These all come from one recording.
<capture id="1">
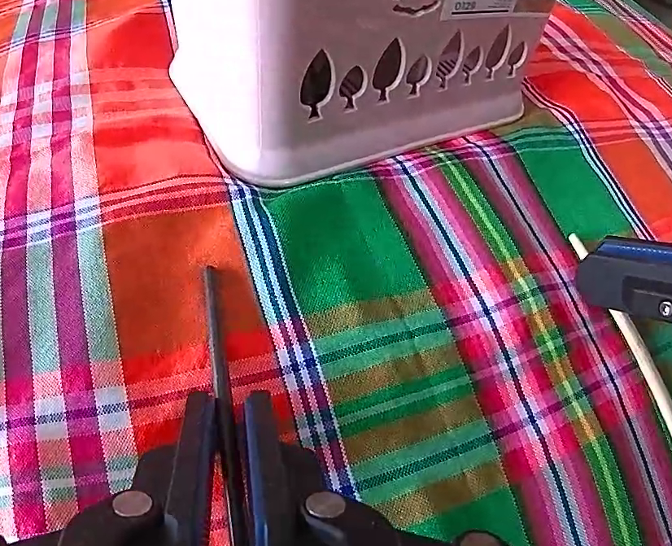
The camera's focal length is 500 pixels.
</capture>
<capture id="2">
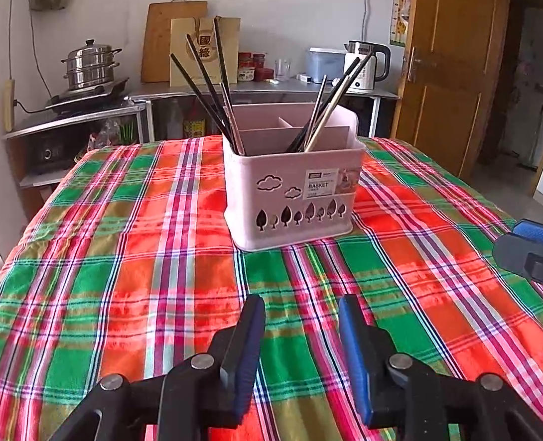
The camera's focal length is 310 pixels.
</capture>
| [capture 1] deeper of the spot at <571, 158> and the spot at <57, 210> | The spot at <571, 158> |
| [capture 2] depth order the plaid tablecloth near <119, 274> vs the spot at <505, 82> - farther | The spot at <505, 82> |
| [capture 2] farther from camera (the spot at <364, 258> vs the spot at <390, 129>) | The spot at <390, 129> |
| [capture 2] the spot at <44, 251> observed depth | 30.9 centimetres |
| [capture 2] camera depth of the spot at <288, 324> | 25.3 centimetres |
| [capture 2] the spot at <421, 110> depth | 136.1 centimetres |
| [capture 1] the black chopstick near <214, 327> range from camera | 13.4 centimetres |
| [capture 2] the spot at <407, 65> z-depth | 121.4 centimetres |
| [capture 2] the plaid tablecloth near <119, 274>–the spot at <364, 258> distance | 26.8 centimetres |
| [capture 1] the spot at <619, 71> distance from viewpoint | 26.6 centimetres |
